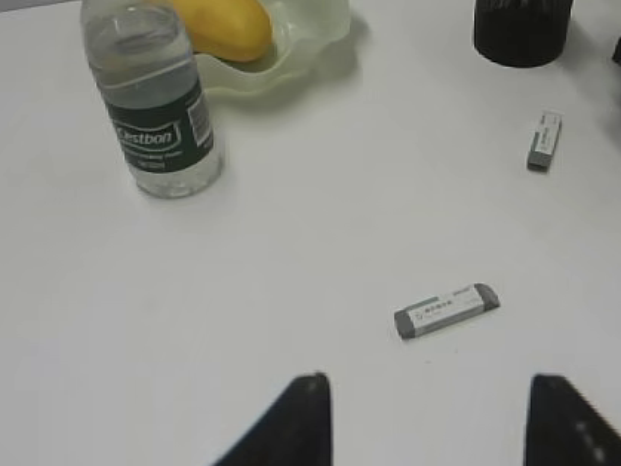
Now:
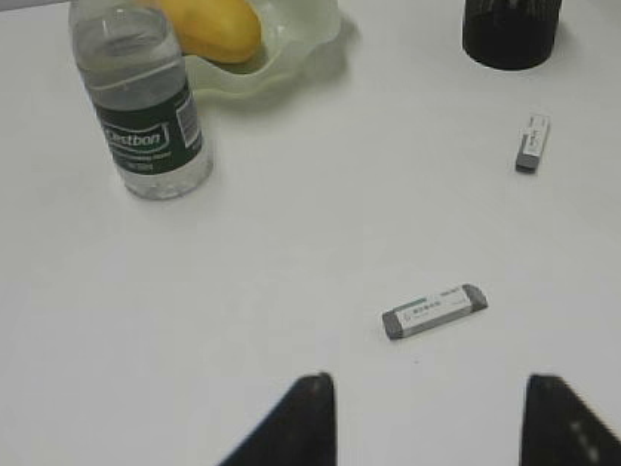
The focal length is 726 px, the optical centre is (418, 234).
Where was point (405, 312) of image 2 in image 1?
[417, 311]
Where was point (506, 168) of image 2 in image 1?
[517, 166]
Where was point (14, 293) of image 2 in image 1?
[26, 291]
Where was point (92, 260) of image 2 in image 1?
[104, 258]
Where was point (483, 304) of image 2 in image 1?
[496, 304]
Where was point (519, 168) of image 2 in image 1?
[531, 166]
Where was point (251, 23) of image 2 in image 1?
[261, 21]
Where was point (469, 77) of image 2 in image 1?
[479, 74]
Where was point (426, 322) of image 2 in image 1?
[437, 321]
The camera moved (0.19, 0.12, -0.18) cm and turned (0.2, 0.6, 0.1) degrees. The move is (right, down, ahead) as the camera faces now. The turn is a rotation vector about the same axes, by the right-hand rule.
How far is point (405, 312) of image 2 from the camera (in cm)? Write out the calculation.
Same point in image 1: (417, 311)
Lens distortion: small
Corrected for the turn = (417, 311) rotated by (-0.2, -0.6, -0.1) degrees = (410, 314)
Parallax in x = 410 - 405 = 5 px, too small to triangulate
Depth: about 43.8 cm
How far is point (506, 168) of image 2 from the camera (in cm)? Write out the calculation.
Same point in image 1: (517, 166)
Lens distortion: small
Corrected for the turn = (517, 166) rotated by (-0.2, -0.6, -0.1) degrees = (509, 168)
Parallax in x = 509 - 506 = 3 px, too small to triangulate
Depth: about 54.1 cm
